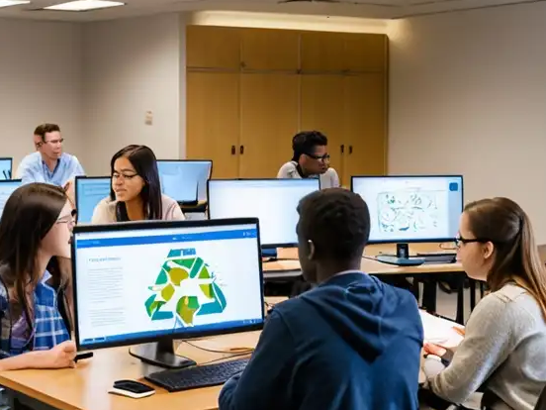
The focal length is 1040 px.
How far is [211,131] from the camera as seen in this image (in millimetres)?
10422

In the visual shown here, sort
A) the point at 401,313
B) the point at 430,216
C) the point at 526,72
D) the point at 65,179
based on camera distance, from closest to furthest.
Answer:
the point at 401,313, the point at 430,216, the point at 65,179, the point at 526,72

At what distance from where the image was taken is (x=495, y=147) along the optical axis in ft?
32.1

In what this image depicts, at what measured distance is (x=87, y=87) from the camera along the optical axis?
467 inches

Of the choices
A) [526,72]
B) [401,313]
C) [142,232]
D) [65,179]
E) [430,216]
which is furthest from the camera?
[526,72]

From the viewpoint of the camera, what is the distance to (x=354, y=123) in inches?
430

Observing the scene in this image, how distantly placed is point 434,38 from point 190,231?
7762mm

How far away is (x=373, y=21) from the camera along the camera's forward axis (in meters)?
11.1

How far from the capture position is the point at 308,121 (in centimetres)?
1086

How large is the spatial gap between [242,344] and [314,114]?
296 inches

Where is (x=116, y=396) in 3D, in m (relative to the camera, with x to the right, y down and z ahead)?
(-0.41, 0.50, 2.75)

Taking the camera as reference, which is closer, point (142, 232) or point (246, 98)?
point (142, 232)

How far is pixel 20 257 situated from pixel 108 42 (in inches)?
343

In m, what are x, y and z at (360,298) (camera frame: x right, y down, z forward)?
(0.20, 0.21, 2.41)

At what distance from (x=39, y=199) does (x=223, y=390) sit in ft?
2.97

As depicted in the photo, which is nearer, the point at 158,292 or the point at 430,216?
the point at 158,292

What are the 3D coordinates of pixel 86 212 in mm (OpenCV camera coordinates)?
(-1144, 45, 6381)

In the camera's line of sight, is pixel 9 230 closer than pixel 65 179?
Yes

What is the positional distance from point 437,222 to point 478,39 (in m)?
4.66

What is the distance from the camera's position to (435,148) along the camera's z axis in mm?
10457

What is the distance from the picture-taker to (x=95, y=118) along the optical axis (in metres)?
11.7

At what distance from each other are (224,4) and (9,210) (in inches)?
275

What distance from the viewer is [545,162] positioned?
30.6 feet
